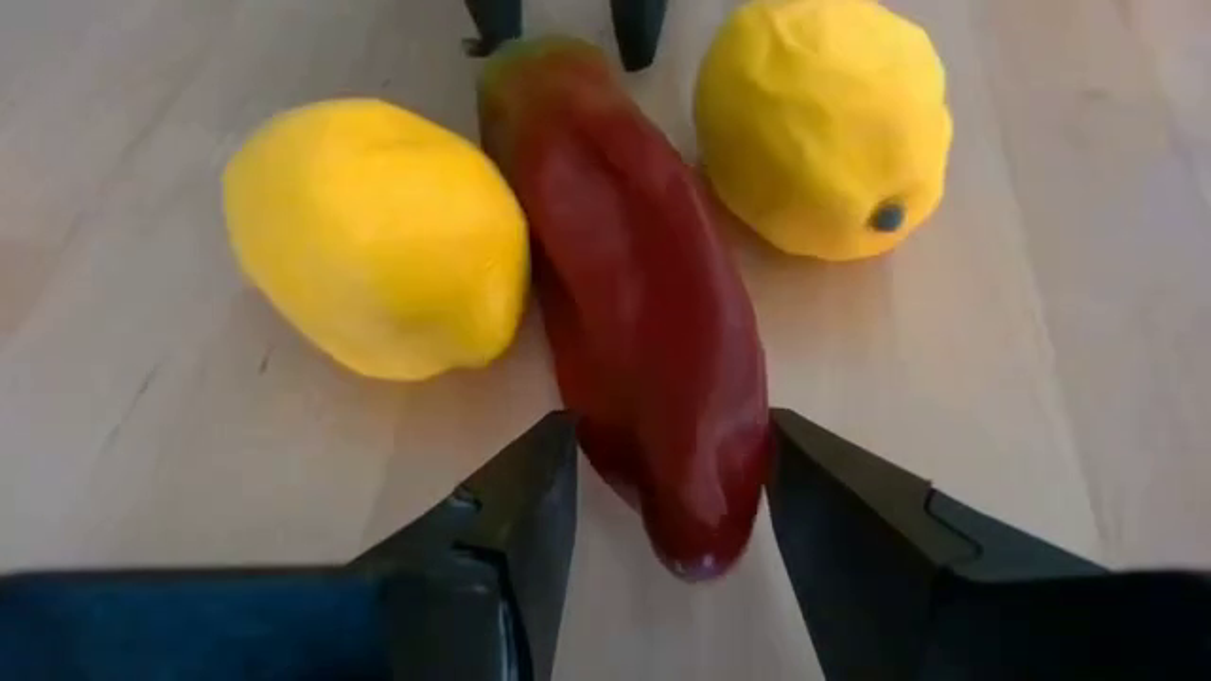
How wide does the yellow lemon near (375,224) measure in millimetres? Somewhere near 58 mm.
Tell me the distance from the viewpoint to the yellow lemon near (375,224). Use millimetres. The yellow lemon near (375,224) sits about 102 mm away.
